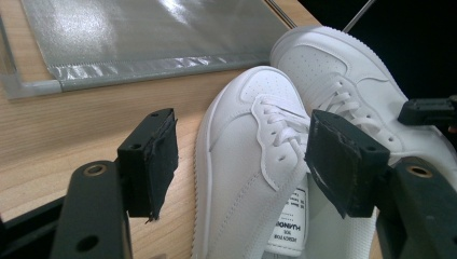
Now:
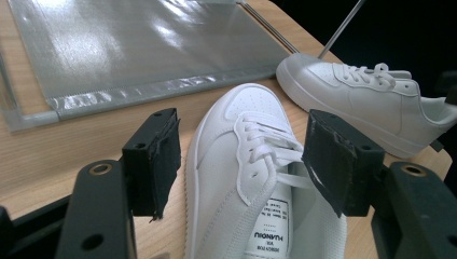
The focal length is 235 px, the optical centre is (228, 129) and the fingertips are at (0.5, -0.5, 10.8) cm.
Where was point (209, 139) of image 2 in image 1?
[224, 121]
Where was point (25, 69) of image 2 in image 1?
[24, 33]
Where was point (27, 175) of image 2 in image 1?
[27, 147]
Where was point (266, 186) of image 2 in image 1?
[297, 170]
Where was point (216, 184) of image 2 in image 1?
[234, 168]
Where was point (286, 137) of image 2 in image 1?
[305, 123]
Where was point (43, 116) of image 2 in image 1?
[45, 84]
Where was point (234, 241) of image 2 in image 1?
[260, 228]
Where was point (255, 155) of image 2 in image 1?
[281, 138]
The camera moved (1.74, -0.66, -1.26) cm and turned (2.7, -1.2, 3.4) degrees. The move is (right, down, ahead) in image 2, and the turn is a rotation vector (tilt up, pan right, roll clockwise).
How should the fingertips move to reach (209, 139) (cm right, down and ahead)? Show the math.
In image 1: (224, 121)
Lens distortion: small
Corrected for the turn = (224, 121) rotated by (-2.7, 1.2, -3.4) degrees = (229, 132)
Shift in x = 229 - 209 = 20 px
Pixels from centre = 229 - 228 = 1 px
Depth = (focal length · move right - pixels from centre · move ahead) / shift = (235 · 1.74 - 1 · (-1.26)) / 20 = (408.9 - (-1.26)) / 20 = 410.16 / 20 = 20.5 cm
Right of the camera = (x - centre x) · depth / focal length = (209 - 228) · 20.5 / 235 = -1.7 cm
Down from the camera = (y - centre y) · depth / focal length = (139 - 129) · 20.5 / 235 = 0.9 cm
From the fingertips = (right, down, depth) - fingertips = (-1.7, 0.9, 20.5) - (0.5, -0.5, 10.8) = (-2.2, 1.4, 9.7) cm
Would closing now pinch that exact spot? no
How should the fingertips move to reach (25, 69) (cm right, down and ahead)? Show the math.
In image 1: (24, 33)
Lens distortion: small
Corrected for the turn = (24, 33) rotated by (-2.7, 1.2, -3.4) degrees = (31, 59)
Shift in y = 59 - 69 = -10 px
Pixels from centre = 59 - 129 = -70 px
Depth = (focal length · move down - pixels from centre · move ahead) / shift = (235 · (-0.66) - (-70) · (-1.26)) / (-10) = (-155.1 - 88.2) / (-10) = -243.3 / (-10) = 24.3 cm
Right of the camera ≈ -21.3 cm
Down from the camera ≈ -6.3 cm
From the fingertips = (right, down, depth) - fingertips = (-21.3, -6.3, 24.3) - (0.5, -0.5, 10.8) = (-21.8, -5.8, 13.5) cm
Would closing now pinch that exact spot? no
